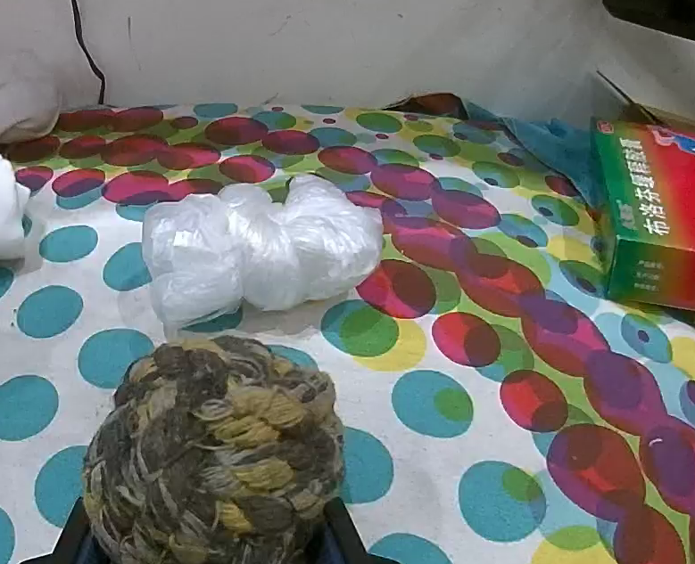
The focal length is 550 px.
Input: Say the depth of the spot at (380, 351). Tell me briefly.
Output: Approximately 16.6 cm.
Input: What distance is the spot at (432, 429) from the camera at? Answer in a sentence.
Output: The spot at (432, 429) sits about 14.6 cm away.
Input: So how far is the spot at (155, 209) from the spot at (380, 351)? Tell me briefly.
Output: ~7.9 cm
